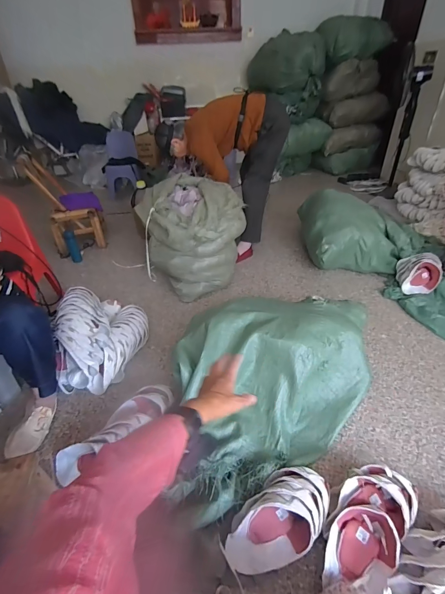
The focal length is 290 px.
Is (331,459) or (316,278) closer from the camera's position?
(331,459)

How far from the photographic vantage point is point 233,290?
168.2 cm

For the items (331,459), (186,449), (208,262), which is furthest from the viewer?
(208,262)

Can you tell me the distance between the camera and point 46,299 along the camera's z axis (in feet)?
4.790

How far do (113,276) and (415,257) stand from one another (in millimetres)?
1803

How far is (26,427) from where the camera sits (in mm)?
983

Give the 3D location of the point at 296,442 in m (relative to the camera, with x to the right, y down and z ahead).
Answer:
(0.236, 0.460, 0.936)

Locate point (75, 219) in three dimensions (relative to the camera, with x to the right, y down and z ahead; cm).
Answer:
(-101.4, -53.6, 202.9)

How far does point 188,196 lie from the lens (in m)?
1.687

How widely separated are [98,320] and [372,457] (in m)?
1.070

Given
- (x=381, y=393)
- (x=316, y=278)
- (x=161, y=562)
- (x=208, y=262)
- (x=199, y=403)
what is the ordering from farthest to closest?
(x=316, y=278)
(x=208, y=262)
(x=381, y=393)
(x=161, y=562)
(x=199, y=403)

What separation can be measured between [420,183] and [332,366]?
80.32 inches

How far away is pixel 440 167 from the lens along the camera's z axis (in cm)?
216.1

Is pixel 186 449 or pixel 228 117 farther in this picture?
pixel 228 117

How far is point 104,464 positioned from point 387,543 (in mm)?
761

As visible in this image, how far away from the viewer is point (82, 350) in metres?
1.103

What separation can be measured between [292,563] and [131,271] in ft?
5.414

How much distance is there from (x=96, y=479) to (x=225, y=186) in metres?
1.663

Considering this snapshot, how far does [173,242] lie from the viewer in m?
1.450

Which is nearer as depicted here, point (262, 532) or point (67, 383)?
point (262, 532)

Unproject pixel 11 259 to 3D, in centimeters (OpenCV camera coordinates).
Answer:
(-92.1, -16.6, 129.0)

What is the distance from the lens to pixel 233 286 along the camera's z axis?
1.730m

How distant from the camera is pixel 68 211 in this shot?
2020 mm
